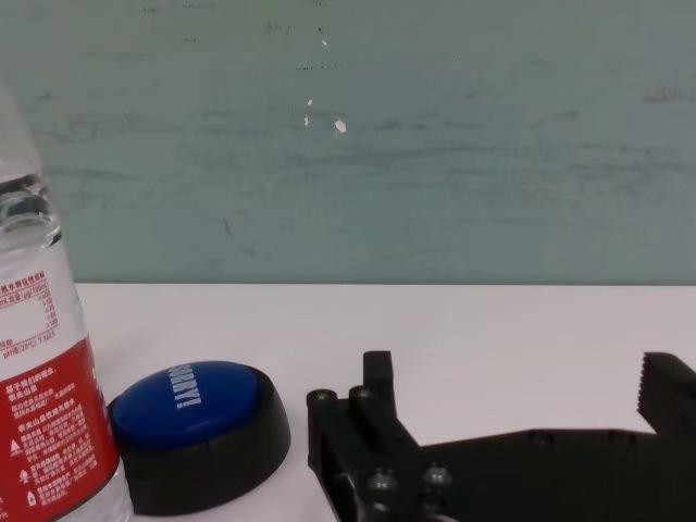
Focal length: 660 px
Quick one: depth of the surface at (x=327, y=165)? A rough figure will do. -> Estimated at 50 centimetres.
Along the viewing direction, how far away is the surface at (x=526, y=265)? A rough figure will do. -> Depth: 49 centimetres.
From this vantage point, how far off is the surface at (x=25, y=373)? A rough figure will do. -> Estimated at 21 centimetres.
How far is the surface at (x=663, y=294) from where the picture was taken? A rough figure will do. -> I'd say 45 centimetres.
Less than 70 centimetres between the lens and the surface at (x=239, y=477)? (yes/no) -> Yes.
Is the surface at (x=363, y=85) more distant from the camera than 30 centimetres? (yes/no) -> Yes.
